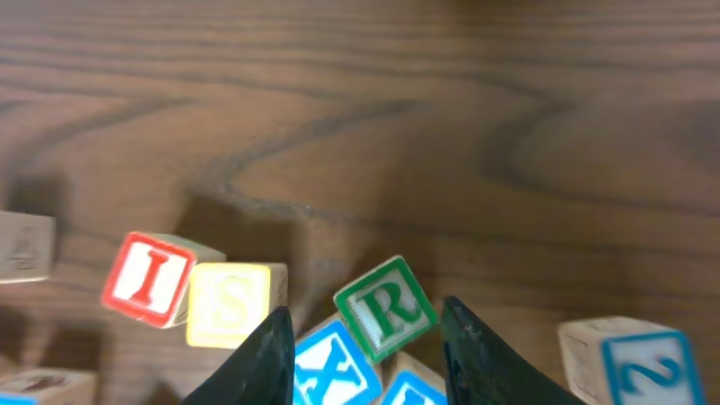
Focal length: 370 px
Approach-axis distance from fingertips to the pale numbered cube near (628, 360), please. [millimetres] 22 mm.
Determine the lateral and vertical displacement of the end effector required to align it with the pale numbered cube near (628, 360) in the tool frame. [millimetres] Move the gripper 96 mm right and 33 mm down.
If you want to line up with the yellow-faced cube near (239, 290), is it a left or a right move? From what I can see, left.
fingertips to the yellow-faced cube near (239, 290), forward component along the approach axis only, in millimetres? About 40 mm.
